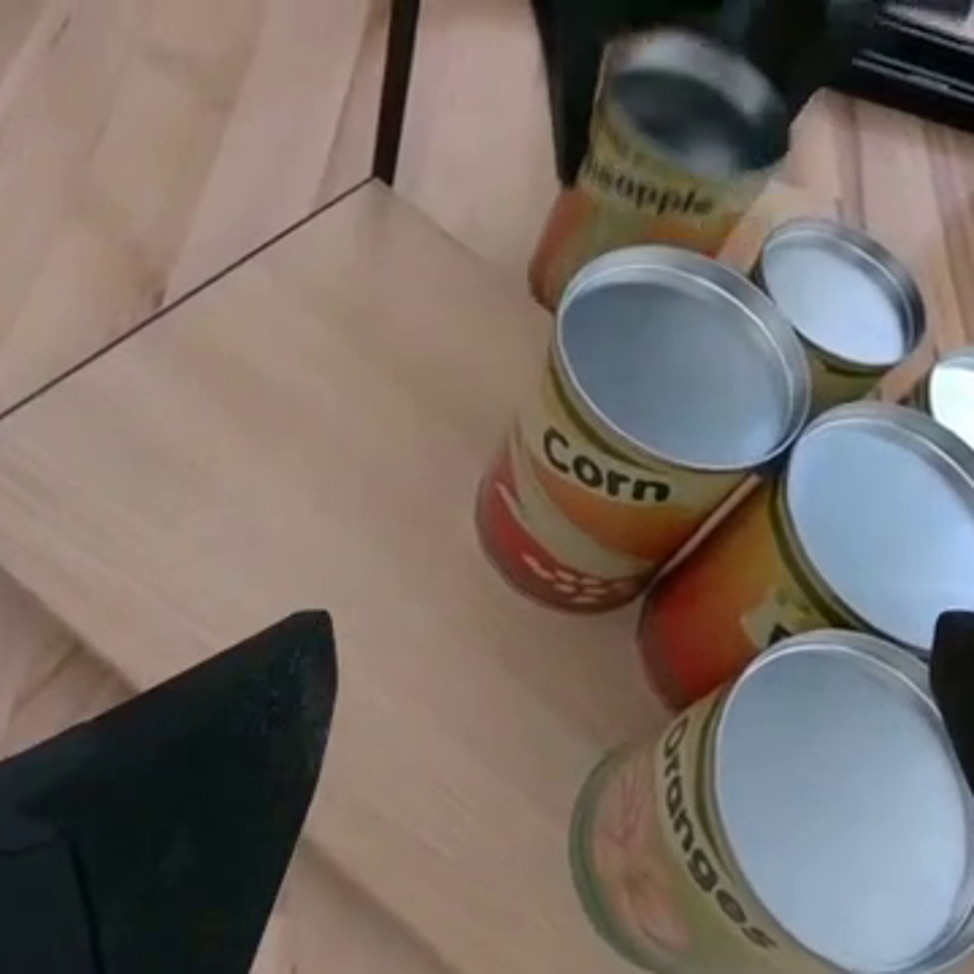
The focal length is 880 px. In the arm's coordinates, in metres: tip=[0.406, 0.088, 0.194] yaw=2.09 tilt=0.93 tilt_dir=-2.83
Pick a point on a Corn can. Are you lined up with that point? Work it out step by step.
Corn can: pixel (656, 431)
Where the gripper would land, going straight down: (448, 843)
Offset right in the picture ≈ 0.029 m
Offset up in the picture ≈ 0.078 m
Picture right, in the arm's axes = (cos(yaw), sin(yaw)) = (cos(2.09), sin(2.09)) = (-0.496, 0.868)
Picture up, in the arm's axes = (-sin(yaw), cos(yaw)) = (-0.868, -0.496)
Move = offset right × picture right + offset up × picture up = 0.029 × (-0.496, 0.868) + 0.078 × (-0.868, -0.496) = (-0.082, -0.014) m
Target = tip + move = (0.406, 0.088) + (-0.082, -0.014) = (0.324, 0.074) m
Length of the move = √((-0.082)² + (-0.014)²) = 0.083 m
Lined up (within 0.02 m)? 0.083 ≥ 0.02, so no
